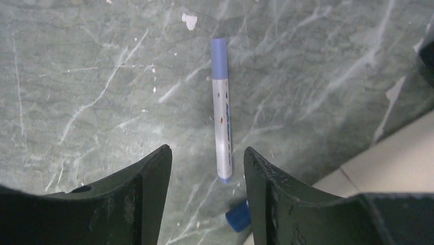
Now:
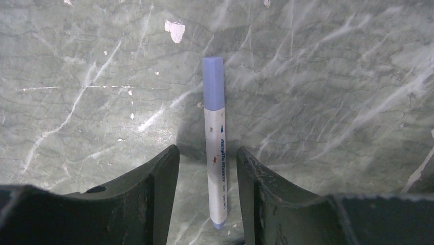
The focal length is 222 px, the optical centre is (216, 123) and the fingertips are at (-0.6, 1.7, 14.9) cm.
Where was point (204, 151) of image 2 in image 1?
[212, 116]
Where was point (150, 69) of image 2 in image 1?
[170, 51]
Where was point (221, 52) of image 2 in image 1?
[224, 36]
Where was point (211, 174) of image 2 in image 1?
[218, 134]
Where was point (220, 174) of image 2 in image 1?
[226, 133]
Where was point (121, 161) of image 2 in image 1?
[143, 129]
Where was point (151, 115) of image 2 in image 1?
[170, 88]
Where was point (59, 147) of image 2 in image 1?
[92, 119]
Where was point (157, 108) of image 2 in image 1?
[175, 82]
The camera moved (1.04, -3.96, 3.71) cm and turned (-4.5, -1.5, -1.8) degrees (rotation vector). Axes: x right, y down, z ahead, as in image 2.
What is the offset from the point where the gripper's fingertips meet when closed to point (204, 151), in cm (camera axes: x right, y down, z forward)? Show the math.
In image 1: (212, 116)
Lens distortion: small
Without the rotation = (212, 116) rotated by (4.5, 1.5, 1.8) degrees = (218, 98)
Shift in y = 98 - 151 = -53 px
Pixels from centre = 98 - 123 = -25 px
Depth = (focal length * move down - pixels from centre * move ahead) / shift = (222 * (-3.96) - (-25) * 3.71) / (-53) = (-879.12 - (-92.75)) / (-53) = -786.37 / (-53) = 14.8 cm
Right of the camera = (x - centre x) * depth / focal length = (204 - 216) * 14.8 / 222 = -0.8 cm
Down from the camera = (y - centre y) * depth / focal length = (151 - 123) * 14.8 / 222 = 1.9 cm
From the fingertips = (right, down, depth) - fingertips = (-0.8, 1.9, 14.8) - (-0.6, 1.7, 14.9) = (-0.2, 0.2, -0.1) cm
Would the fingertips close on that exact spot? yes
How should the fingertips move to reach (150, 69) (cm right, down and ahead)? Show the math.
In image 1: (170, 51)
Lens distortion: small
Without the rotation = (170, 51) rotated by (4.5, 1.5, 1.8) degrees = (177, 30)
Shift in y = 30 - 69 = -39 px
Pixels from centre = 30 - 123 = -93 px
Depth = (focal length * move down - pixels from centre * move ahead) / shift = (222 * (-3.96) - (-93) * 3.71) / (-39) = (-879.12 - (-345.03)) / (-39) = -534.09 / (-39) = 13.7 cm
Right of the camera = (x - centre x) * depth / focal length = (150 - 216) * 13.7 / 222 = -4.1 cm
Down from the camera = (y - centre y) * depth / focal length = (69 - 123) * 13.7 / 222 = -3.3 cm
From the fingertips = (right, down, depth) - fingertips = (-4.1, -3.3, 13.7) - (-0.6, 1.7, 14.9) = (-3.5, -5.0, -1.2) cm
Would the fingertips close on that exact spot? no
